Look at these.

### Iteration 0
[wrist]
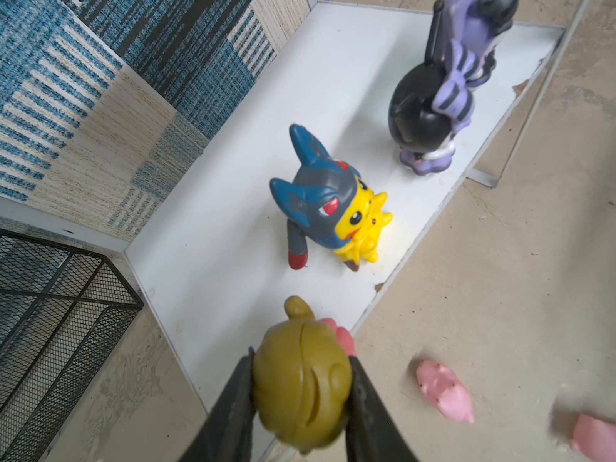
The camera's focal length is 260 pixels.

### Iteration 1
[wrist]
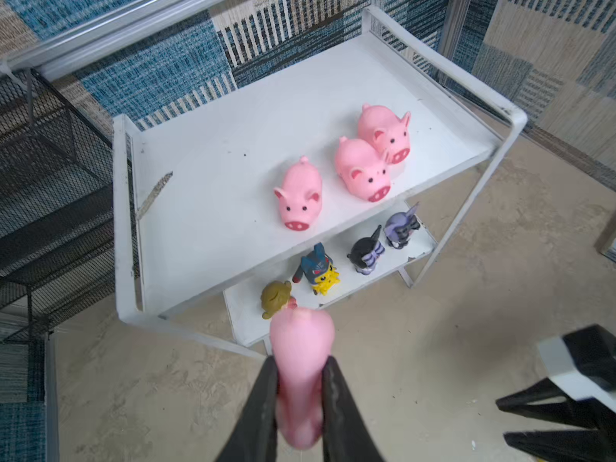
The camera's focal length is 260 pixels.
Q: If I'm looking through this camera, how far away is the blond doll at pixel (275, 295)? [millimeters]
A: About 298 mm.
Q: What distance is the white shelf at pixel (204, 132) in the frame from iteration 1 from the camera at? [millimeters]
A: 258 mm or so.
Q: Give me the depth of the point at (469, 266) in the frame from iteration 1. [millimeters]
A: I'd estimate 491 mm.
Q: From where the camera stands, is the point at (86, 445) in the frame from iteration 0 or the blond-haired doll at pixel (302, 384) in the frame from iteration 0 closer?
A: the blond-haired doll at pixel (302, 384) in the frame from iteration 0
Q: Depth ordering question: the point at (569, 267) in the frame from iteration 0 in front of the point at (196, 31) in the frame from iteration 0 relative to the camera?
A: Yes.
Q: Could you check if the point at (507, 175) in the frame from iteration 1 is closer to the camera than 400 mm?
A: No.
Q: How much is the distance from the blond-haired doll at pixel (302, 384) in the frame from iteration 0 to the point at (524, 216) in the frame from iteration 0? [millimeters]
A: About 296 mm, straight-line.
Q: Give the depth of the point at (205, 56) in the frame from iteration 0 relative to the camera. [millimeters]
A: Looks like 403 mm.
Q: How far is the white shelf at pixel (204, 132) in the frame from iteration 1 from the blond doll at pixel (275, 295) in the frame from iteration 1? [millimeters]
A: 180 mm
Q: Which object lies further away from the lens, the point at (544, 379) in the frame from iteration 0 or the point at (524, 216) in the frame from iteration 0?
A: The point at (524, 216) in the frame from iteration 0 is further away.
